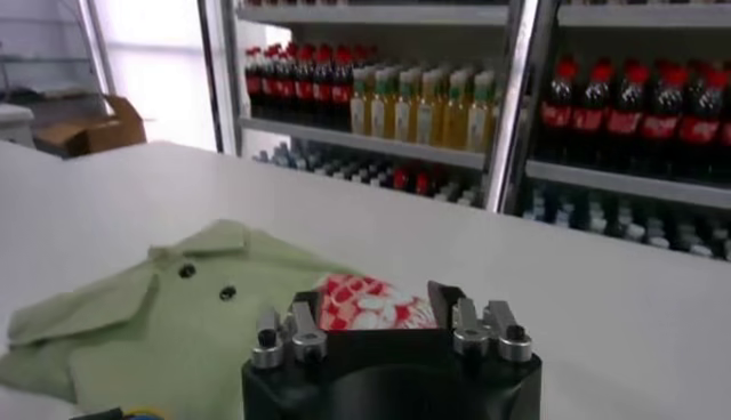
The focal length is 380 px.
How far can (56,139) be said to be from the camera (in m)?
2.222

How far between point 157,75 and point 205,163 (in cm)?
223.7

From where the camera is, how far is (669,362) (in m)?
0.294

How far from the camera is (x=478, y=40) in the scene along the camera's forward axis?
121.6cm

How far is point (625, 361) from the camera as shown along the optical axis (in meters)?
0.295

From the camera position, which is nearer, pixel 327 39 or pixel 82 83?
pixel 327 39

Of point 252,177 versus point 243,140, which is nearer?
point 252,177

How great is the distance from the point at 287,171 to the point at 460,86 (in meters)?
0.590

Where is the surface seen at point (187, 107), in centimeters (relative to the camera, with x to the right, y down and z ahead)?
(-118.2, -69.4, 245.3)

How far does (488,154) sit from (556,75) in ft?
0.798

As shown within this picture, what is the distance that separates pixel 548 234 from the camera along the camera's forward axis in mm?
470

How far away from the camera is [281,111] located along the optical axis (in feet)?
4.312

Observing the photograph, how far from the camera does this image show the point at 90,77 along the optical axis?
2.670 m

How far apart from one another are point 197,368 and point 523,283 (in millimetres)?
303

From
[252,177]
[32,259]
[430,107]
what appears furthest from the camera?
[430,107]

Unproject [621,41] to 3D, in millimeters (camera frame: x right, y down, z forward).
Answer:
(704, -482, 1047)

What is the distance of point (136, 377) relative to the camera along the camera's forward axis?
0.262 metres

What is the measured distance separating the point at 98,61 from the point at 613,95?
3.132 metres

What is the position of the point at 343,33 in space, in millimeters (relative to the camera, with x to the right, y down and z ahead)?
(-98, -675, 1408)

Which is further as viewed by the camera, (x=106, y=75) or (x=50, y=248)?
(x=106, y=75)

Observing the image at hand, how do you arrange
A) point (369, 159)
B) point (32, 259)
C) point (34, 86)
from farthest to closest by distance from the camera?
point (34, 86)
point (369, 159)
point (32, 259)

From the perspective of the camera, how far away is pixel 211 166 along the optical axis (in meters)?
0.682

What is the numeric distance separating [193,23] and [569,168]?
7.243 ft
